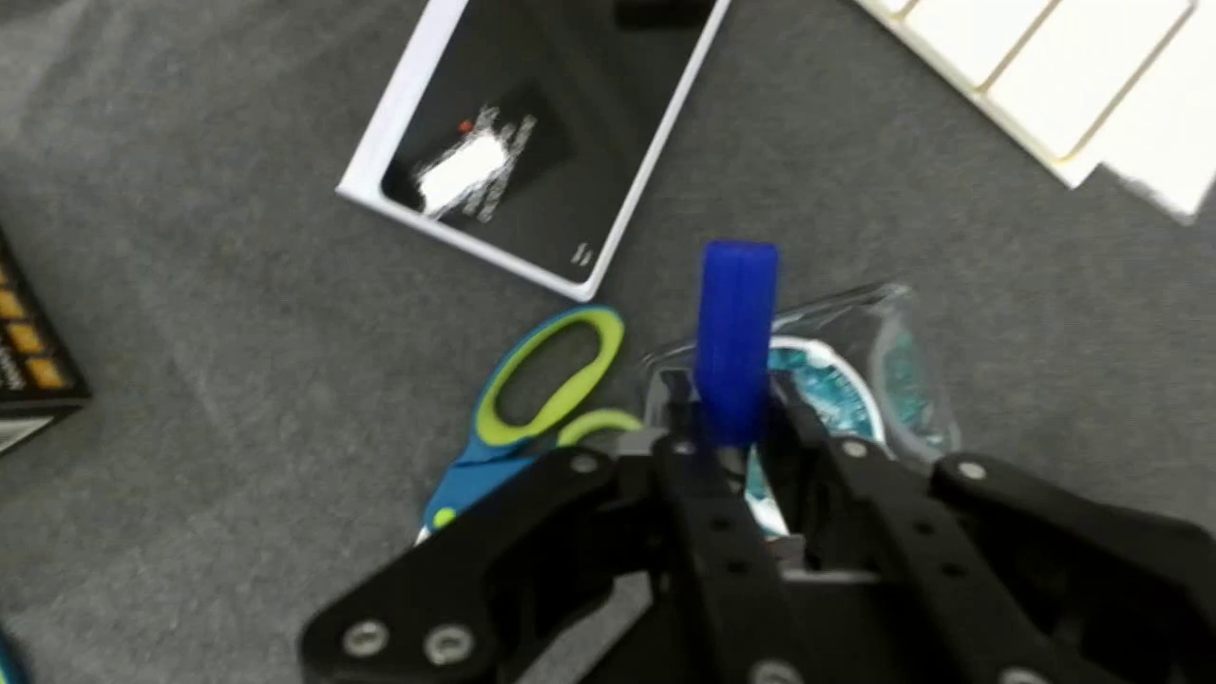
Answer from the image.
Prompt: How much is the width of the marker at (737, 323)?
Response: 0.7 inches

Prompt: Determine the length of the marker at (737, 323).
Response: 1.8 inches

